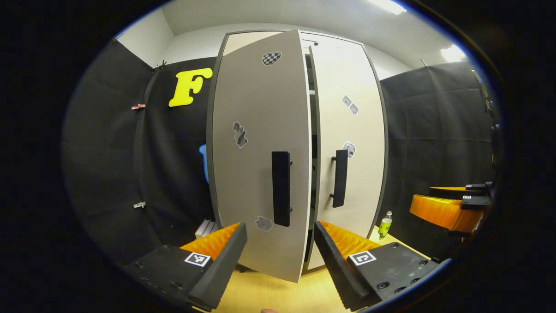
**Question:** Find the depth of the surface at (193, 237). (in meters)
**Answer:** Roughly 0.810 m

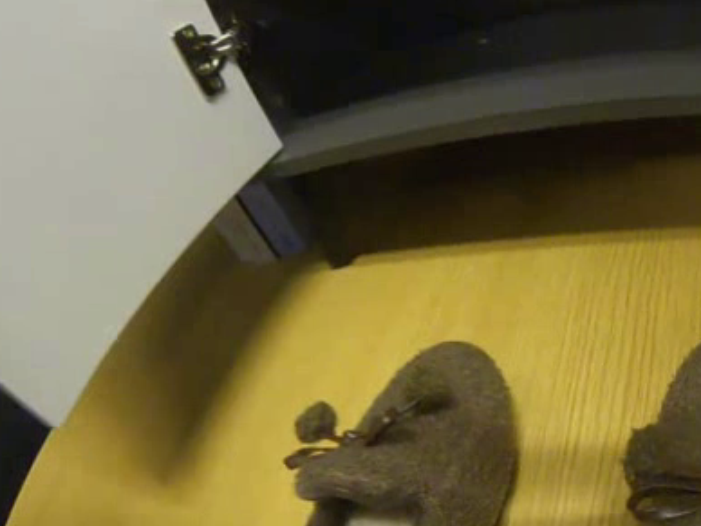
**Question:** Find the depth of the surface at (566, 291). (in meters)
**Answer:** Roughly 0.360 m

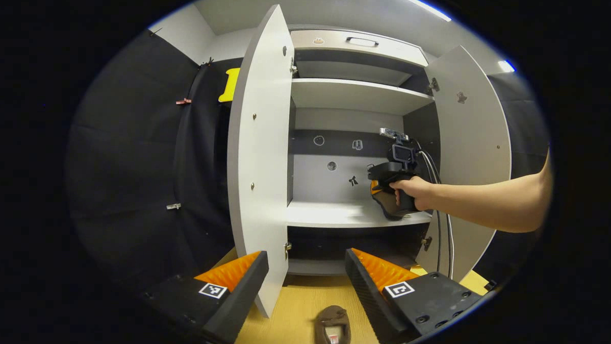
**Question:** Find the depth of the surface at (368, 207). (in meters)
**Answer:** Roughly 0.570 m

